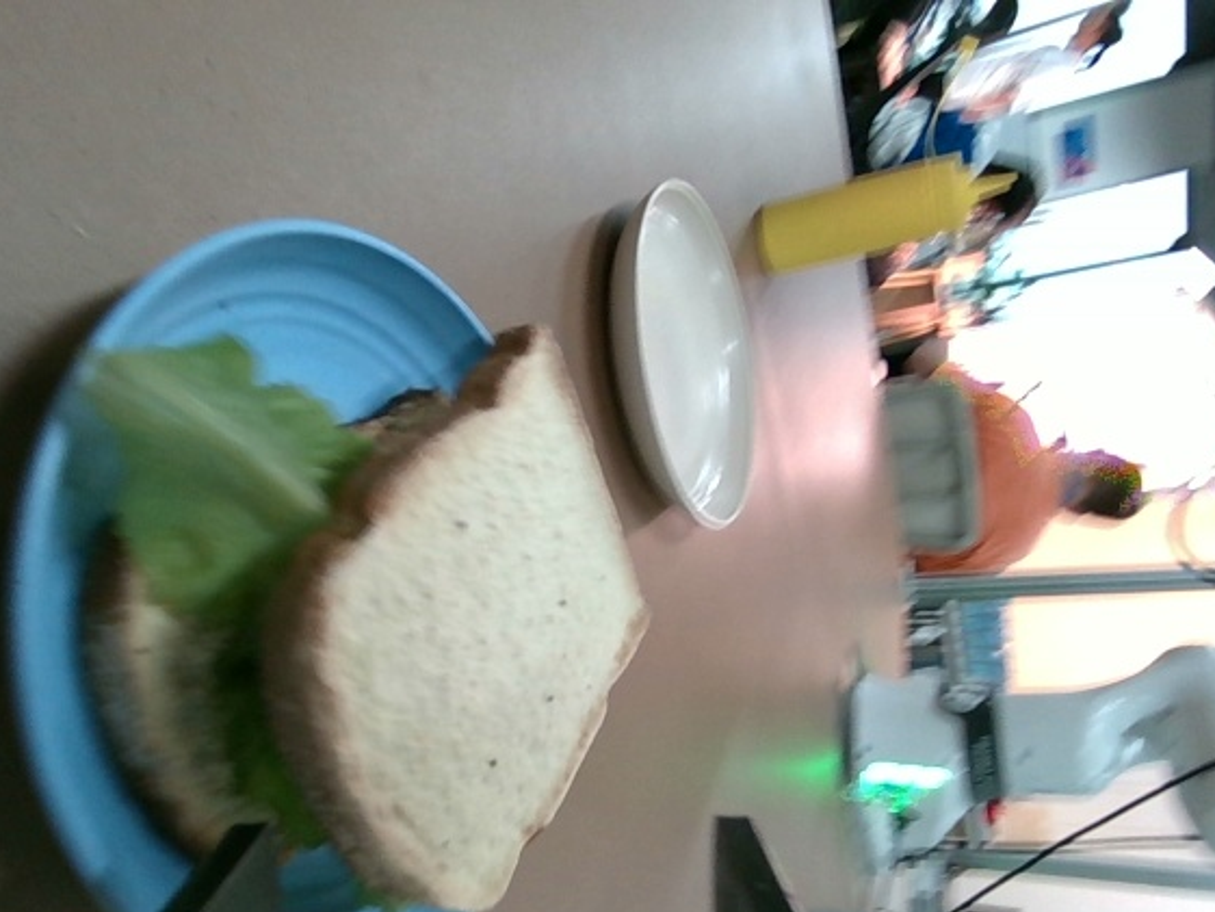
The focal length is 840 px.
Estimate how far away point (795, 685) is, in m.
0.735
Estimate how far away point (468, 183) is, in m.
0.334
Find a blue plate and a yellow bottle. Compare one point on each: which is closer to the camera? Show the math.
Blue plate: pixel (341, 315), depth ≈ 24.9 cm
Yellow bottle: pixel (880, 211), depth ≈ 71.2 cm
Comparison: 24.9 < 71.2
Answer: blue plate
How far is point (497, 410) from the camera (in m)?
0.223
